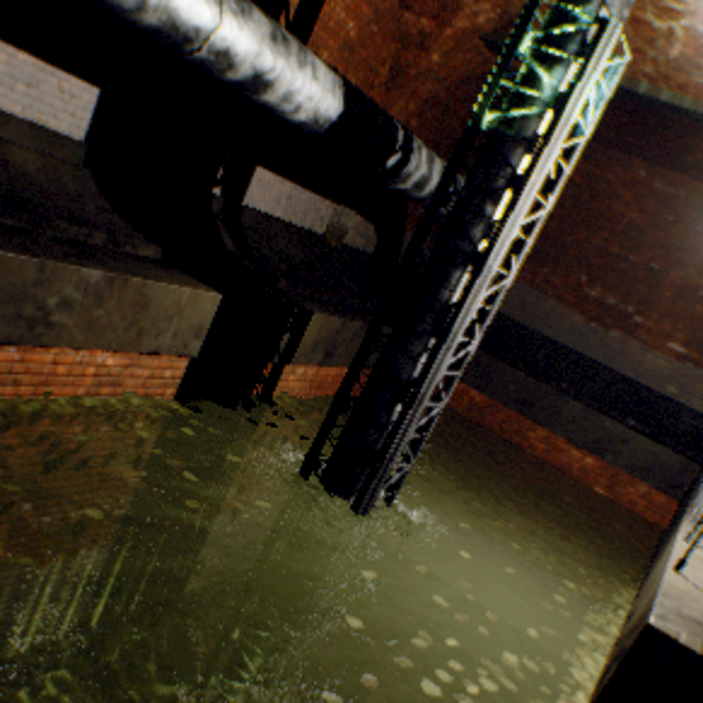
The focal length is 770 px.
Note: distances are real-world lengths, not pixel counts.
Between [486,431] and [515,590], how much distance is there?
305 centimetres

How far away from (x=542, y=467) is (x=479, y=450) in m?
1.20

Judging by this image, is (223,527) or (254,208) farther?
(254,208)

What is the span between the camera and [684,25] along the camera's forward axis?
32.4 ft

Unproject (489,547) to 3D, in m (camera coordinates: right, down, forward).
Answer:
(2.61, 3.81, 14.58)

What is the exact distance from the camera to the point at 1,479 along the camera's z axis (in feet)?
20.7

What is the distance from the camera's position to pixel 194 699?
7.78 metres

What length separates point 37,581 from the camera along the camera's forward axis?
735 cm

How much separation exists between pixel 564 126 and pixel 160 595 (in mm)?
7180

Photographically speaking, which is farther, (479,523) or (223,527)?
(479,523)

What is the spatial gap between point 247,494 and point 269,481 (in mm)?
494

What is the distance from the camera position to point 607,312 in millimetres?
16156

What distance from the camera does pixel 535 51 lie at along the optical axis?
22.5 ft

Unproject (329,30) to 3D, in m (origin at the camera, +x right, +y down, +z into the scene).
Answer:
(-0.33, -4.27, 11.19)

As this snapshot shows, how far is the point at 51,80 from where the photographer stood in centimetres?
783

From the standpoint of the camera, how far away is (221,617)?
1059cm

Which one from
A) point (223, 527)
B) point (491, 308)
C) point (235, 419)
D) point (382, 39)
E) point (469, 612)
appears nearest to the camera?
point (491, 308)

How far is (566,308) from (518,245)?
31.2ft

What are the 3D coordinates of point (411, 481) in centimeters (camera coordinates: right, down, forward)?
(118, 268, 1530)

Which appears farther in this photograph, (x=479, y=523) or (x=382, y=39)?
(x=479, y=523)

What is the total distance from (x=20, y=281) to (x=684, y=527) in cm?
608

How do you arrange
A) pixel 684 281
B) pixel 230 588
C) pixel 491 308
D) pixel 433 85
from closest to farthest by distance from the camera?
1. pixel 491 308
2. pixel 230 588
3. pixel 433 85
4. pixel 684 281

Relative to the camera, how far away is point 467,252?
696cm
